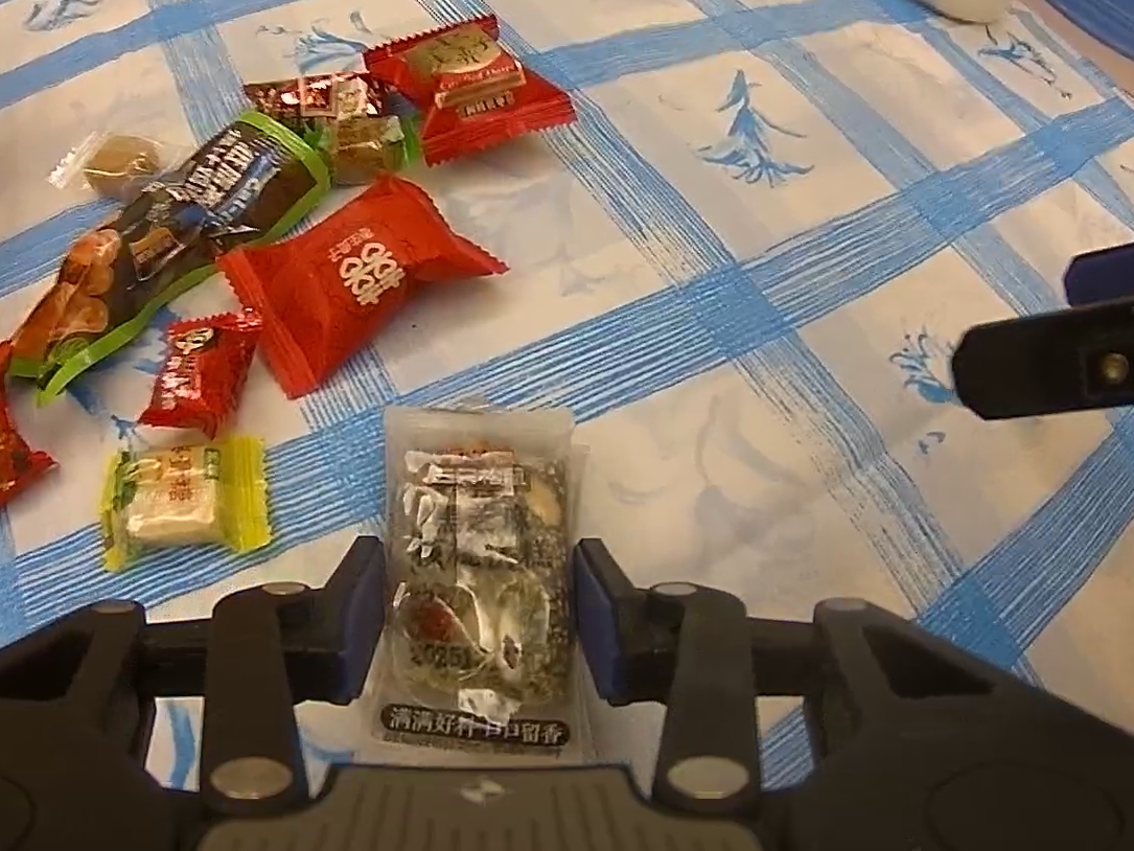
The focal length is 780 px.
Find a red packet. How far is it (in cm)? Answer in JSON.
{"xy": [323, 290], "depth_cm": 19.3}
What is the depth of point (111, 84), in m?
0.28
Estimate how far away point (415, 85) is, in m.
0.24
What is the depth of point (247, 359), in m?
0.20
